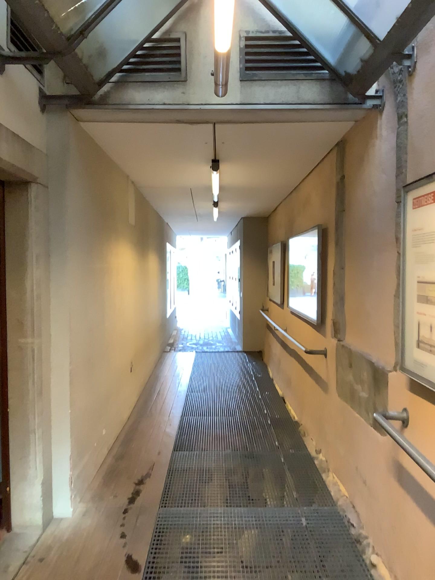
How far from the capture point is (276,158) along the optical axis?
429cm

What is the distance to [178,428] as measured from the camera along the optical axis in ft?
15.8

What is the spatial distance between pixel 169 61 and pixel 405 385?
235 centimetres

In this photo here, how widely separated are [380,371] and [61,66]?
247cm

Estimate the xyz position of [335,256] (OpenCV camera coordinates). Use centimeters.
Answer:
(98, -27, 408)

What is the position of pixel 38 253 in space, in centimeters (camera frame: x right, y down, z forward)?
(-108, -21, 291)

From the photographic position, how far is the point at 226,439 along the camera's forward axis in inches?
177

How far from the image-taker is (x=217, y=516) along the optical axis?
3.12 m

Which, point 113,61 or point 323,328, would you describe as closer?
point 113,61

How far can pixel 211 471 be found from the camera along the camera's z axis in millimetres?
3807

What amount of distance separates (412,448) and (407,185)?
1.16m

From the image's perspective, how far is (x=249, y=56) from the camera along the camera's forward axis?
3033 millimetres

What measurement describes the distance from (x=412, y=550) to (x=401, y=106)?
2111 millimetres

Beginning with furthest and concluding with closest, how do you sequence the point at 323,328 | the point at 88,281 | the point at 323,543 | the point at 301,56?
the point at 323,328 → the point at 88,281 → the point at 301,56 → the point at 323,543

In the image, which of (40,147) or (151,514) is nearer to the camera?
(40,147)

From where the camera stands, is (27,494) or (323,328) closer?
(27,494)

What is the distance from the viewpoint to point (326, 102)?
2.99 m

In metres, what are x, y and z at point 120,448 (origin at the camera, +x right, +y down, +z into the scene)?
(-0.86, 1.40, 4.23)

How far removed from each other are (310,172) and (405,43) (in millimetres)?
2508

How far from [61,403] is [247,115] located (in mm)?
2178

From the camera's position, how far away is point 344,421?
3574 mm

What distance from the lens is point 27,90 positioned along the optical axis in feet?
8.67

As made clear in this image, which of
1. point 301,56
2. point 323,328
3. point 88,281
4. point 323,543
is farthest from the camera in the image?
point 323,328
